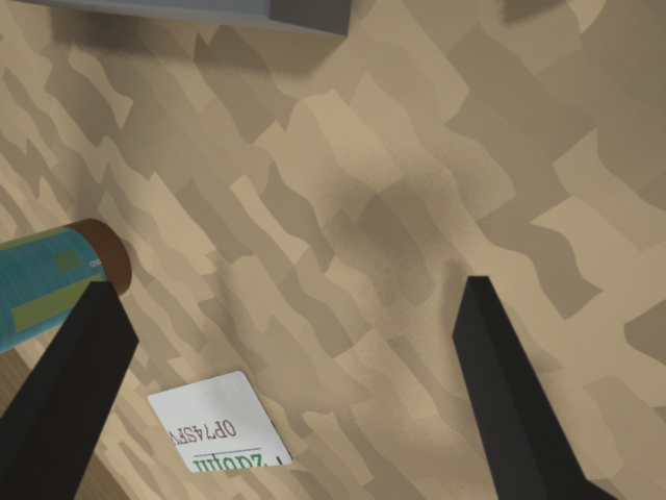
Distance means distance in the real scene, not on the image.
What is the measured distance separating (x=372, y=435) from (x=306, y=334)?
5.2cm

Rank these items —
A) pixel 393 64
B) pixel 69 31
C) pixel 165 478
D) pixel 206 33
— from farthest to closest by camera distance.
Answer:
pixel 165 478, pixel 69 31, pixel 206 33, pixel 393 64

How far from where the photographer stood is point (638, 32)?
101 mm

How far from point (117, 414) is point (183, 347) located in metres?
0.100

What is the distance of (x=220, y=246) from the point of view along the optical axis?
0.186 metres

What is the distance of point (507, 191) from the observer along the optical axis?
0.126 meters

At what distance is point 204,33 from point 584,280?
0.151m

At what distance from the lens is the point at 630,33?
4.02 inches

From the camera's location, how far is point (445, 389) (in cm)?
15.8

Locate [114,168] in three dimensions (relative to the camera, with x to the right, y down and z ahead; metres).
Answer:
(-0.102, -0.038, 0.200)

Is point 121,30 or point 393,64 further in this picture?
point 121,30

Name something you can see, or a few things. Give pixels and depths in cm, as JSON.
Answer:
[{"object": "card", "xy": [220, 424], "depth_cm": 22.7}]

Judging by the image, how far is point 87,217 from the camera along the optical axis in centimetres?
22.1

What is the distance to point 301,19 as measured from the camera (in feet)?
0.351

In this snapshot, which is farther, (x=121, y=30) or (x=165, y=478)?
(x=165, y=478)

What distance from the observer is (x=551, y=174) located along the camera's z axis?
11.9cm

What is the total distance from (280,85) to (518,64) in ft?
0.249

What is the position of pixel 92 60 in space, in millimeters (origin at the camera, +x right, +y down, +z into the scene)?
(-104, -81, 184)
